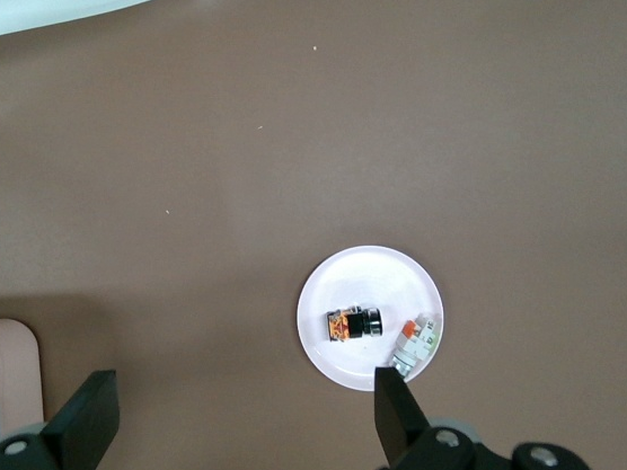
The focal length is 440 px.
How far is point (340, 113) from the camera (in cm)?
57.7
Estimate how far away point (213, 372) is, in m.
0.578
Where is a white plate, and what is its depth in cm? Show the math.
Location: (376, 277)
Opposite edges: (298, 318), (442, 318)
Span in pixels = 442 - 298 = 144 px
True span ~ 18.3 cm
Depth = focal length * true span / span in pixels = 440 * 18.3 / 144 = 55.9 cm
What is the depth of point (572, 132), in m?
0.560
